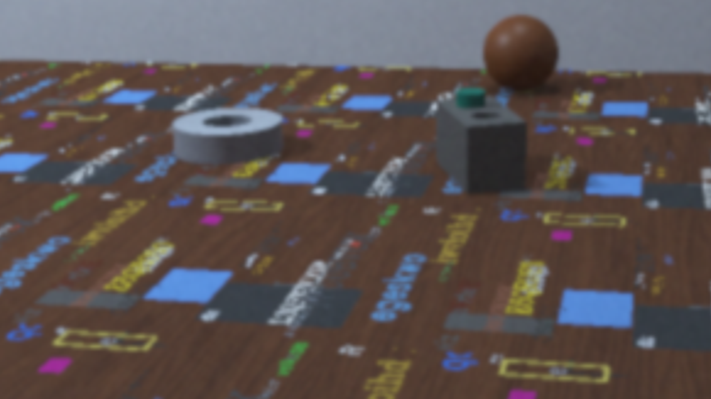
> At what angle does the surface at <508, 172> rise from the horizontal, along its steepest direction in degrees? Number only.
90
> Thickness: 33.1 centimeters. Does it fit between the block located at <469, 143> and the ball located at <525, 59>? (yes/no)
No.
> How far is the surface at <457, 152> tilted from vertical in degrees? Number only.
0
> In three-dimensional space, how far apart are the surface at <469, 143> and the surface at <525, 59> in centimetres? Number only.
23.7
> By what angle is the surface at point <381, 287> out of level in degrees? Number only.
0
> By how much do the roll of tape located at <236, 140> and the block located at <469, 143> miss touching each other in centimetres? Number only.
10.3
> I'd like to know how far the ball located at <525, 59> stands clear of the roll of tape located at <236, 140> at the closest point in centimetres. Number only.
19.0
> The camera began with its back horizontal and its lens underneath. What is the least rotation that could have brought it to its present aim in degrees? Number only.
73
